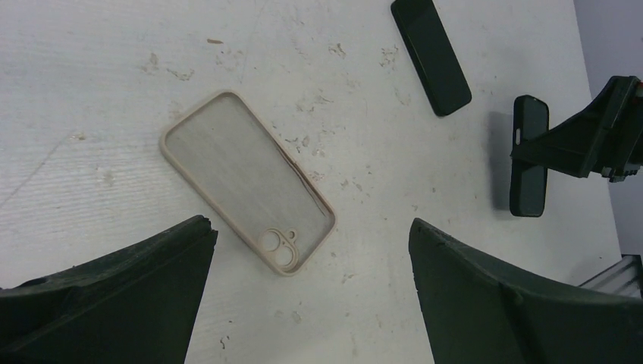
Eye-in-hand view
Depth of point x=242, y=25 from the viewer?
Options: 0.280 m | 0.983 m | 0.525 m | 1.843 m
0.280 m
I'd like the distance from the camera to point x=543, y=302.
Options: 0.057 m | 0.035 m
0.057 m
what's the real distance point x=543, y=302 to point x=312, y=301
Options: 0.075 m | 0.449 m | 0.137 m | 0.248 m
0.248 m
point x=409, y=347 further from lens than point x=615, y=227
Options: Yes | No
No
